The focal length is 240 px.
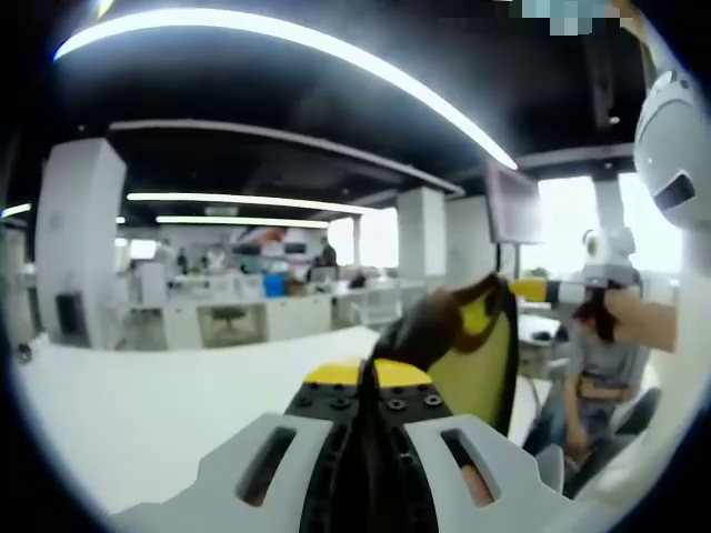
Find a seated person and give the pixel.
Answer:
(594,366)

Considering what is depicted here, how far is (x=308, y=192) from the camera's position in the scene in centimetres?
530.4

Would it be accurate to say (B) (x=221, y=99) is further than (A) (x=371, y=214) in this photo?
No

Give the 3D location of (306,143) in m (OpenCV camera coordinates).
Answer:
(-0.824, -1.609, 2.944)

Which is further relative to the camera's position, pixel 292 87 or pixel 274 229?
pixel 274 229

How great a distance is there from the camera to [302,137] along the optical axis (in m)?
2.604

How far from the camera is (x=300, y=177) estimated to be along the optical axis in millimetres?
4338

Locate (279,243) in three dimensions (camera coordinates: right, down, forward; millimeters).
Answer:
(-2589, -472, 6805)

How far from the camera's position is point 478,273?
495.9 cm

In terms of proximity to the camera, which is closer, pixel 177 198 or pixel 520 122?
pixel 520 122

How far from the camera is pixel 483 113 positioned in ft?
7.606

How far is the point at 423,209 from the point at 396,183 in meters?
0.908

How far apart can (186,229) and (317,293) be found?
6248mm

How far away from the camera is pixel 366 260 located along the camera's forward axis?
753.2 centimetres

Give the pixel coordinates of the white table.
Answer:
[144, 411]

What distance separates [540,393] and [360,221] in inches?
279.60

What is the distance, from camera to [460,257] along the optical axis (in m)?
5.290

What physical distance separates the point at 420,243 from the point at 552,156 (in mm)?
3028

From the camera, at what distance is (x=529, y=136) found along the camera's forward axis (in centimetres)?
254.6
